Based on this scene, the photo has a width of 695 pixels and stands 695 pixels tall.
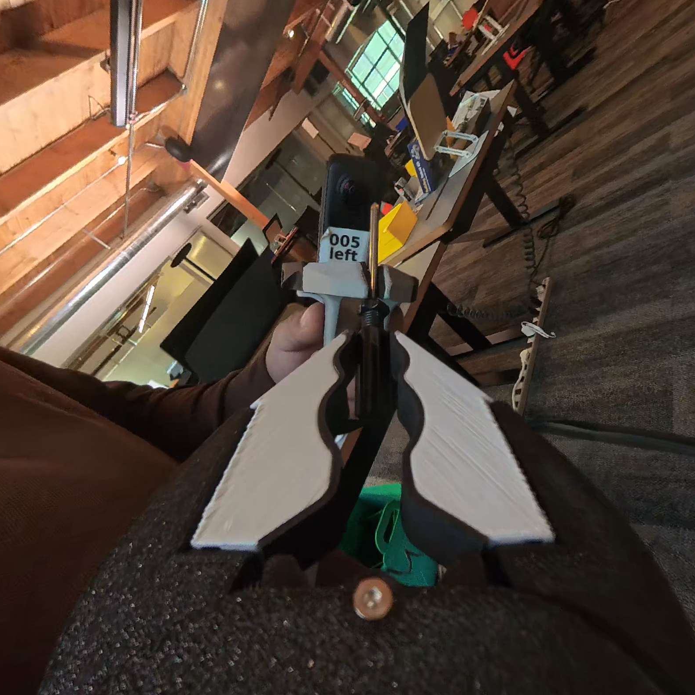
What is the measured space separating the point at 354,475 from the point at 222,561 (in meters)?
0.812

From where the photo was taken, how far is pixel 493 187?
219.5 cm

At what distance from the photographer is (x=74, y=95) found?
13.293 feet

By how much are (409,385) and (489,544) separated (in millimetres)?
50

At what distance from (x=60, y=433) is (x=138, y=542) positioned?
0.259m

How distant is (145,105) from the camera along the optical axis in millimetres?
4916

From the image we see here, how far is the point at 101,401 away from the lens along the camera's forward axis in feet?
1.242

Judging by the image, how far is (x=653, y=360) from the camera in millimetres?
1073

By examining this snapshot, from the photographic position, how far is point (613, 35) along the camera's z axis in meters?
3.172

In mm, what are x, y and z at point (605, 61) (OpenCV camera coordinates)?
(2201, -2392, 2972)

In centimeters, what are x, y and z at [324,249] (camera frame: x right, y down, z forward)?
(-1.5, -7.7, 29.3)

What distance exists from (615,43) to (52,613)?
4660 millimetres

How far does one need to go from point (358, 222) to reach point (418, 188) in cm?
183.2

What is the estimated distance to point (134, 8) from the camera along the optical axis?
10.622 ft

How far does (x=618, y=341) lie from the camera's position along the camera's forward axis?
1216mm

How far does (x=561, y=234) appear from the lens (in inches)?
75.51

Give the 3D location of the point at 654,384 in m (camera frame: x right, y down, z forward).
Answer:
(0.969, 0.118, 1.021)

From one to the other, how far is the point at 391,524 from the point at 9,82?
424.4 centimetres
